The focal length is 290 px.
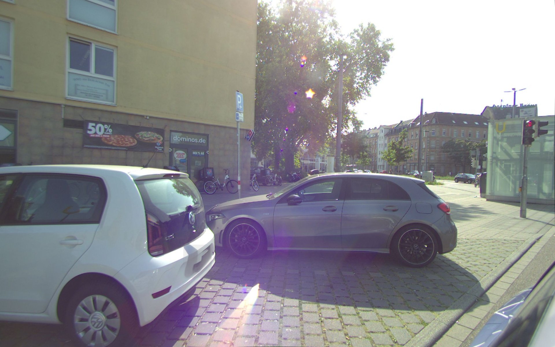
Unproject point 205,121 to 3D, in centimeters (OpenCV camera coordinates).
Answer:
(-329, -229, 1387)

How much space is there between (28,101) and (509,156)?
21171 millimetres

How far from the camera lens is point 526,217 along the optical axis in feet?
30.9

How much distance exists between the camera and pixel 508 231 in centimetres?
713

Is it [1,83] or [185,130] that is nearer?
[1,83]

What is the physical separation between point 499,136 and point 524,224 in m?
9.05

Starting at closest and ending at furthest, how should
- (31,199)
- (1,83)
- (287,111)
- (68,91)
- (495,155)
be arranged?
(31,199) < (1,83) < (68,91) < (495,155) < (287,111)

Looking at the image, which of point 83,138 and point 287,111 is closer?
point 83,138

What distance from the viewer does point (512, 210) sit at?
11278mm

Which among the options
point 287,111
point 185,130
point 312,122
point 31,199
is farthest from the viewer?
point 312,122

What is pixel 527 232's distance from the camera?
22.9 ft

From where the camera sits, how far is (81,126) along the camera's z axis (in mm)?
10680

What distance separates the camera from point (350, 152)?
2554 cm

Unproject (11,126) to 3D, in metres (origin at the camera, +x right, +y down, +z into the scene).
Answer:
(-8.64, -1.38, 9.46)

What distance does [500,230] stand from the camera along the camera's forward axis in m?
7.20

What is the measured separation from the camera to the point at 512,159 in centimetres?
1476

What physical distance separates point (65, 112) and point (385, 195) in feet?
36.5

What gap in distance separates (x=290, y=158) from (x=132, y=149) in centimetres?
2301

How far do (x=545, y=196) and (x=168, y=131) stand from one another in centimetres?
1810

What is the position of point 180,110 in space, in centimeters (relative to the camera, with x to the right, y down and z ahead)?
(-423, -260, 1304)

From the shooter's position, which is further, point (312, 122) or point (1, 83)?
point (312, 122)

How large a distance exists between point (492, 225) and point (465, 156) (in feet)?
275

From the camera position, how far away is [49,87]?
9.94 metres
